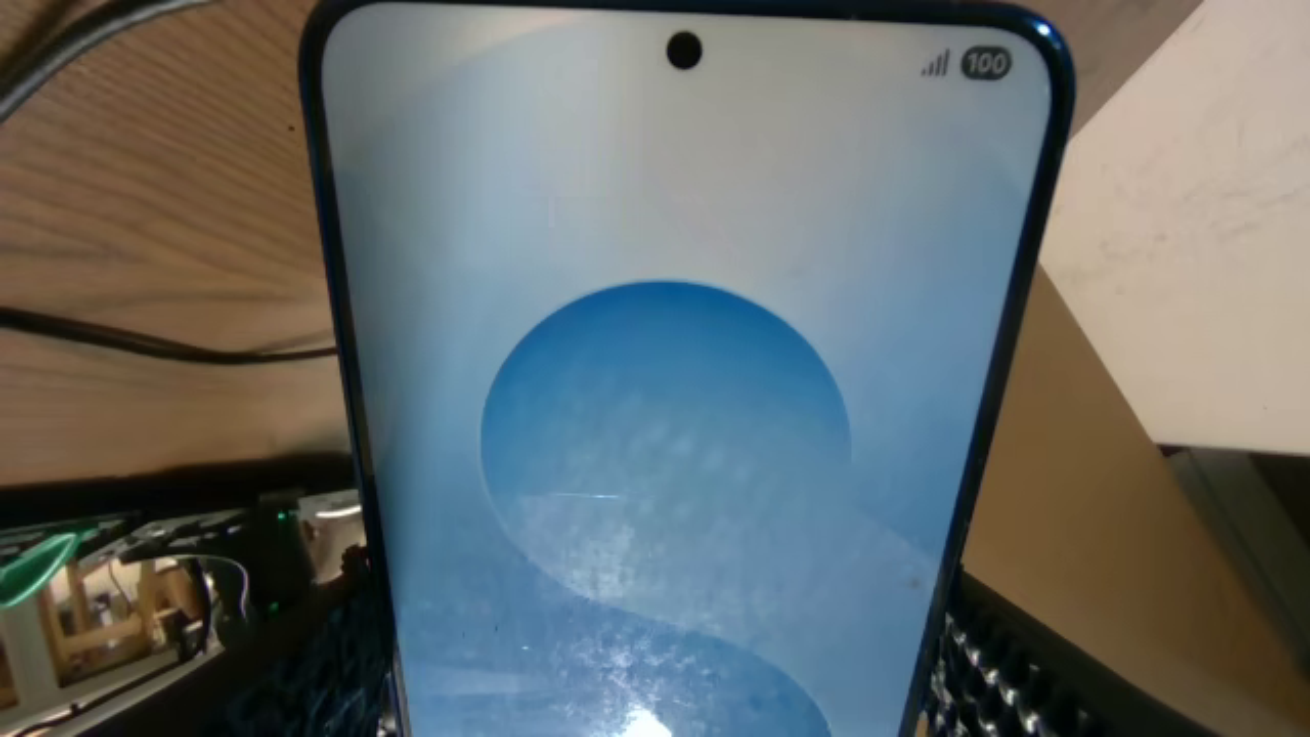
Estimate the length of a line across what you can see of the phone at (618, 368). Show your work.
Physical size ≈ 7.6 cm
Edge pixels: (342, 368), (1006, 368)
Size in the image = 1006 - 342 = 664 px
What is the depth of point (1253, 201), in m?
0.512
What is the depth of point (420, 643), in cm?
9.0
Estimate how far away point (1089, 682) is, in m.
0.063
